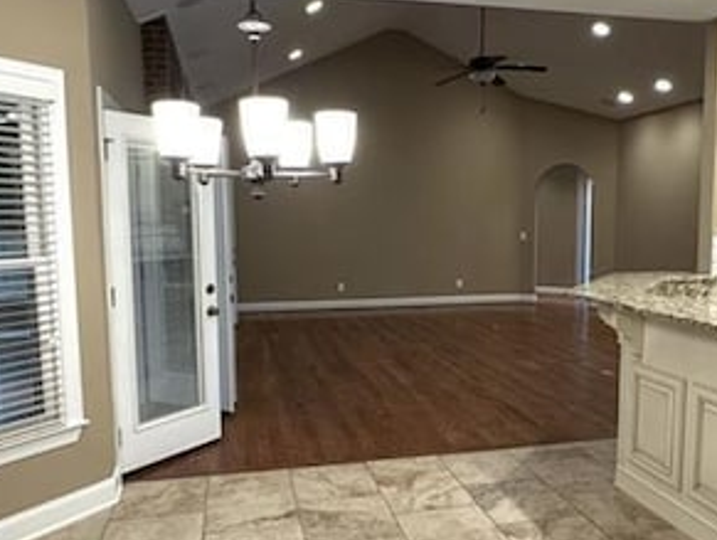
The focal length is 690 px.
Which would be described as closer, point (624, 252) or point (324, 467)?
point (324, 467)

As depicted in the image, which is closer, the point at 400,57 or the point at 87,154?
the point at 87,154

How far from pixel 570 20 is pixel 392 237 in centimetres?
409

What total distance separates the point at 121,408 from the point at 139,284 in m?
0.72

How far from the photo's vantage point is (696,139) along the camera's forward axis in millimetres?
9847

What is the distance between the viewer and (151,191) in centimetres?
413

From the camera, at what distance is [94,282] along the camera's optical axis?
3431 millimetres

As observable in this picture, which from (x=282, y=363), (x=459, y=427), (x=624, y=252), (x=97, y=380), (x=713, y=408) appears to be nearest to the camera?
(x=713, y=408)

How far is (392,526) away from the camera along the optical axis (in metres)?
3.25

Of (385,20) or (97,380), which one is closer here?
(97,380)

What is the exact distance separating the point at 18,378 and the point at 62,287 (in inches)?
17.9

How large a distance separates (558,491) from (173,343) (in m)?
2.45

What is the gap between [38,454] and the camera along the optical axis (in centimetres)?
321

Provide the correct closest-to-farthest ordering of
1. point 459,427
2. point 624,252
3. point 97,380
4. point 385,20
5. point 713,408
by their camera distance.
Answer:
1. point 713,408
2. point 97,380
3. point 459,427
4. point 385,20
5. point 624,252

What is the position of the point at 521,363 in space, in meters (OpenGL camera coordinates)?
(1.61, -0.93, -6.71)

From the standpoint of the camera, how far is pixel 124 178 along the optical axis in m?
3.76

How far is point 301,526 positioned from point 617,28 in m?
6.60

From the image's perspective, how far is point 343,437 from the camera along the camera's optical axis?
4599 mm

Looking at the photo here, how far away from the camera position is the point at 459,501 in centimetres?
352

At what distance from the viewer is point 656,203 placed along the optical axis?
10.5 metres

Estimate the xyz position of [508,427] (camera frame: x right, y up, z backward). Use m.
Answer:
(1.05, -1.10, -4.72)

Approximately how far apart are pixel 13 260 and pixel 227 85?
19.4 feet

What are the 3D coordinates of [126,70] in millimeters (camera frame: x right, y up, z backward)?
(-1480, 1273, -4465)
